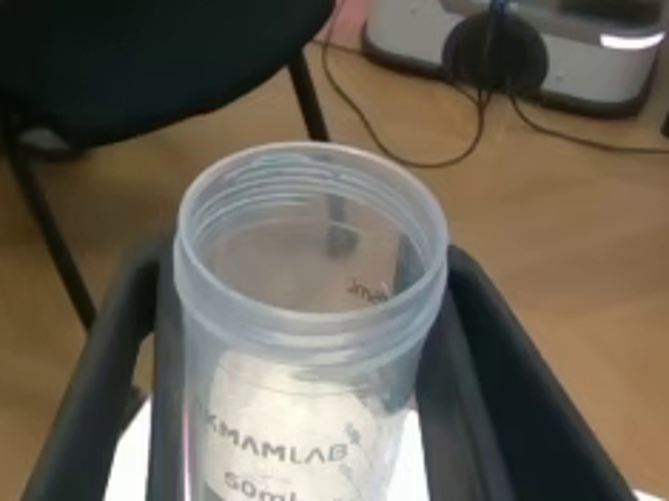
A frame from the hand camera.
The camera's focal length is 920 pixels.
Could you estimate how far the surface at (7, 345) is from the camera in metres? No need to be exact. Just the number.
1.3
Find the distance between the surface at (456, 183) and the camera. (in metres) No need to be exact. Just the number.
1.7
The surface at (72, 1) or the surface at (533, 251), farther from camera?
surface at (533, 251)
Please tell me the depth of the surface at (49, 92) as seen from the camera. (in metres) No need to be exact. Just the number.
1.0
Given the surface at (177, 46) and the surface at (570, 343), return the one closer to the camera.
surface at (177, 46)
